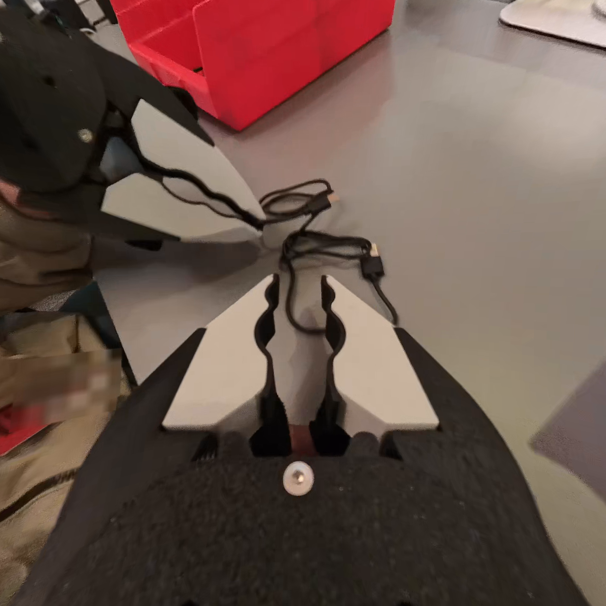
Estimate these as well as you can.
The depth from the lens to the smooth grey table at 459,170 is 22.1 centimetres.
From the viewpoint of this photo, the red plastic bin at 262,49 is 25.1 centimetres away.
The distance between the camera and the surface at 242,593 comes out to 3.7 centimetres.
